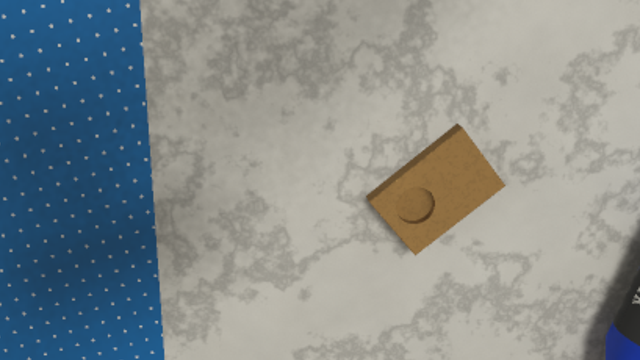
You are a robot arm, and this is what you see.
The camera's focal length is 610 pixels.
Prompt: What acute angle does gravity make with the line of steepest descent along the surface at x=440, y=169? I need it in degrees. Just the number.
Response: 90

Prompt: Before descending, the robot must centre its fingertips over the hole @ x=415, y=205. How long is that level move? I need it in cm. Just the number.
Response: 8.6

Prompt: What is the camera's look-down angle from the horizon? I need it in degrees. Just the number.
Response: 70

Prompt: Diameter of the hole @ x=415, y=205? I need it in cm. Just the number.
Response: 2.4

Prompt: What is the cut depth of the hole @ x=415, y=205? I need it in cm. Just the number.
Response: 0.5

